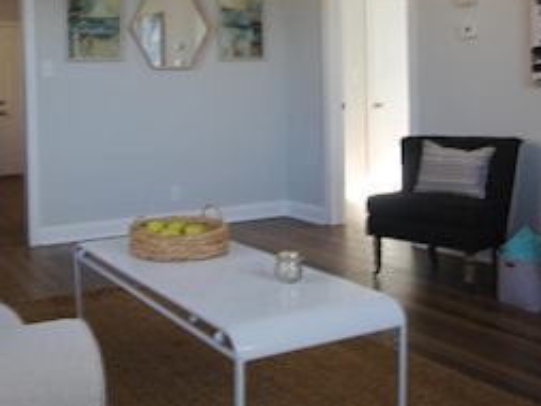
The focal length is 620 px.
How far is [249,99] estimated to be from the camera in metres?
5.05

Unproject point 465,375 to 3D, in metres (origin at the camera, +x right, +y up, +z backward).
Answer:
(0.65, -0.57, -2.38)

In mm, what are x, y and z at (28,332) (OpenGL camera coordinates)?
(-376, -198, -943)

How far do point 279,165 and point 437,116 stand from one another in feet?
5.19

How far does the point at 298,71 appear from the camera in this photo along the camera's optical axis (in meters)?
5.09

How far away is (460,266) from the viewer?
3.86 m

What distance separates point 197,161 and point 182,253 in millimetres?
2825

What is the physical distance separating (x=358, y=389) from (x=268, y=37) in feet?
11.5

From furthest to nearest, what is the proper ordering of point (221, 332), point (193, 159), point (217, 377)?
point (193, 159)
point (217, 377)
point (221, 332)

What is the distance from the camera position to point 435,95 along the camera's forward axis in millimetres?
4060

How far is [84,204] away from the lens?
4.38m

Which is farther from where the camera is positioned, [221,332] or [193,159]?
[193,159]

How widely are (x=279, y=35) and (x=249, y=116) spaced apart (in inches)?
29.1

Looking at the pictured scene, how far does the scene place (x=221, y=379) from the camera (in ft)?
7.40

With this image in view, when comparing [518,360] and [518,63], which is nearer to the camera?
[518,360]

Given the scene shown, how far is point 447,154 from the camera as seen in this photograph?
3.68 meters

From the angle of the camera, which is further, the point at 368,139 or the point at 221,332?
the point at 368,139

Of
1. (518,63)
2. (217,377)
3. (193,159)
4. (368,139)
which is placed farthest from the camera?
(368,139)

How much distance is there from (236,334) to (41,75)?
10.5 feet

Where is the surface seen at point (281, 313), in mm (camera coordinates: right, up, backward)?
(15, -267, -1625)

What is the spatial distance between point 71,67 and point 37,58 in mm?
257

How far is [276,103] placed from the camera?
5.22 meters

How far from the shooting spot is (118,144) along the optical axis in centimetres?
448
